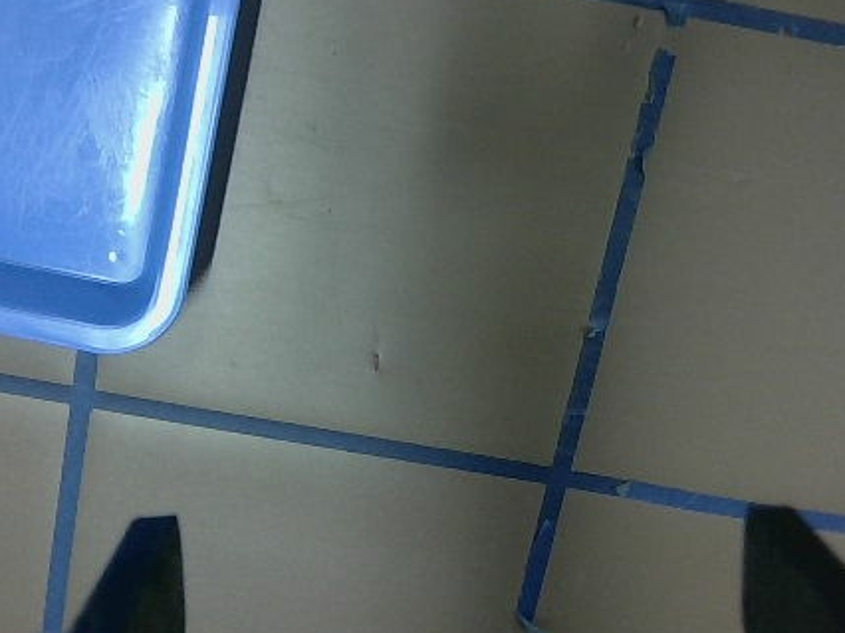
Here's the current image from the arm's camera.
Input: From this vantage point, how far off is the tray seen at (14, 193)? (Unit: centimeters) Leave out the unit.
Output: 42.9
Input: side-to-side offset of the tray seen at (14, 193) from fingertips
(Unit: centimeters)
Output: left 18.7
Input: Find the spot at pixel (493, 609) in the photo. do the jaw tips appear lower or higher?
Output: higher
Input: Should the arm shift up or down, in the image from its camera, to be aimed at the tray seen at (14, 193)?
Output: up
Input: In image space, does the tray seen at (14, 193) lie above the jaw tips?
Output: yes
